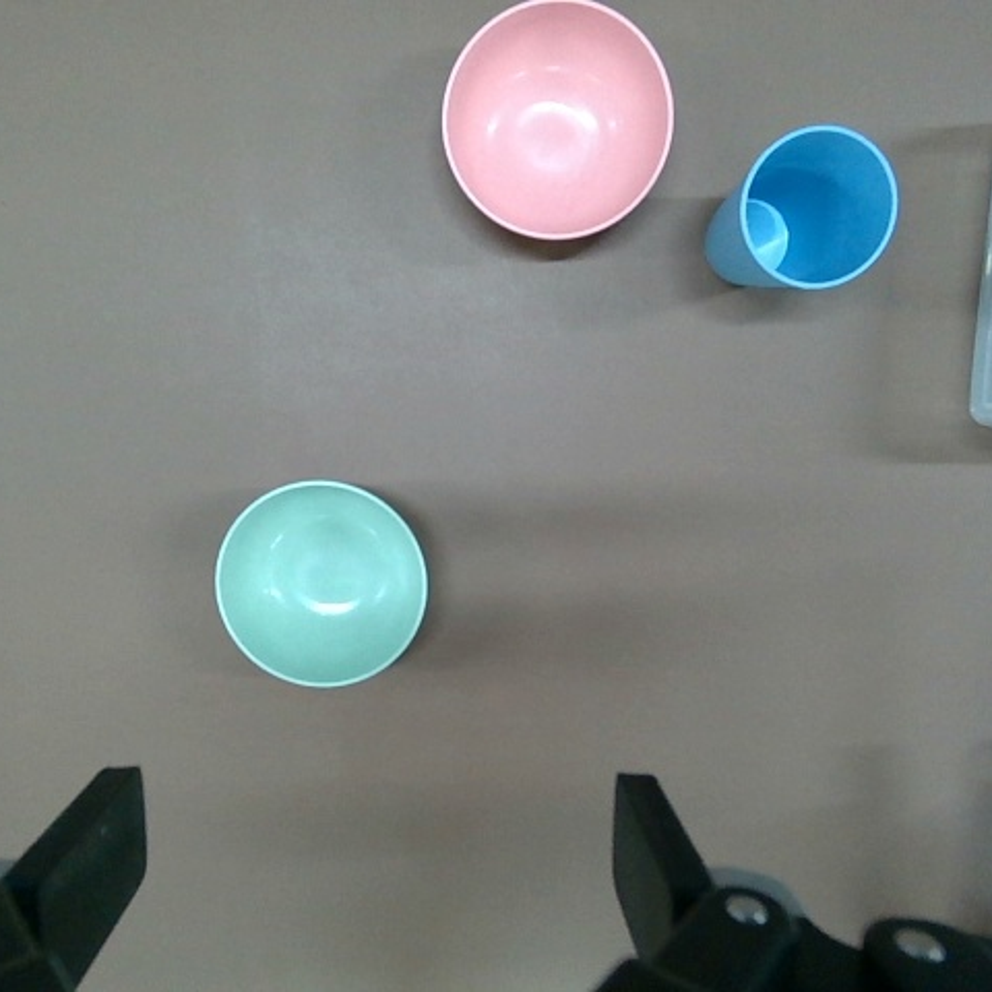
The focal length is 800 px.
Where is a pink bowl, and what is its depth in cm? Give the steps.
Position in the image: (561, 94)
Edge pixels: (443, 119), (672, 119)
Apparent size = 672 - 443 = 229 px
True size: about 13.7 cm
Distance = focal length * true size / apparent size = 800 * 13.7 / 229 = 47.9 cm
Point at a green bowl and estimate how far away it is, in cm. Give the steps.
Position in the image: (321, 583)
Edge pixels: (246, 509), (396, 658)
Apparent size = sqrt((396 - 246)^2 + (658 - 509)^2) = 211 px
True size: about 13.6 cm
Distance = focal length * true size / apparent size = 800 * 13.6 / 211 = 51.6 cm
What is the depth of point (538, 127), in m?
0.507
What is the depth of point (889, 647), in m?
0.565
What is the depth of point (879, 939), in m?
0.097
